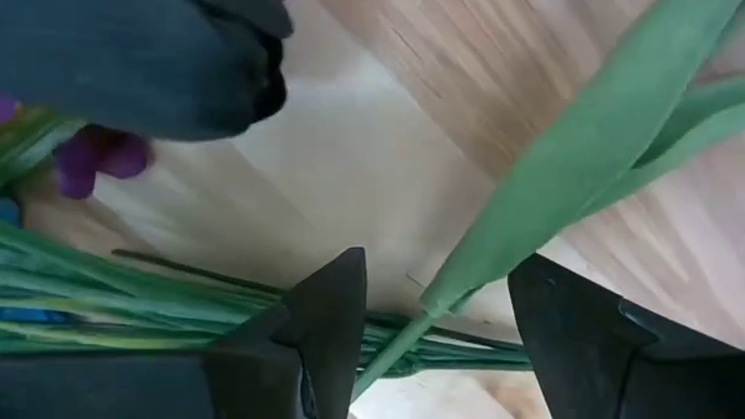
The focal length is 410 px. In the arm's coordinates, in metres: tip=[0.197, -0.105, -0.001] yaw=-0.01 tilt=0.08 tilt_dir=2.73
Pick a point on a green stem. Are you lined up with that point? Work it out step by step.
Green stem: at (428, 305)
Where the gripper would land: (437, 247)
Offset right in the picture: about -0.003 m
Offset up in the picture: about -0.014 m
Picture right, in the arm's axes = (cos(yaw), sin(yaw)) = (cos(-0.01), sin(-0.01)) = (1.000, -0.010)
Picture up, in the arm's axes = (-sin(yaw), cos(yaw)) = (0.010, 1.000)
Move = offset right * picture right + offset up * picture up = -0.003 * (1.000, -0.010) + (-0.014) * (0.010, 1.000) = (-0.003, -0.014) m
Goal = tip + move = (0.197, -0.105) + (-0.003, -0.014) = (0.194, -0.119) m
Length of the move = sqrt((-0.003)^2 + (-0.014)^2) = 0.014 m
Lined up (within 0.02 m)? 0.014 < 0.02, so yes
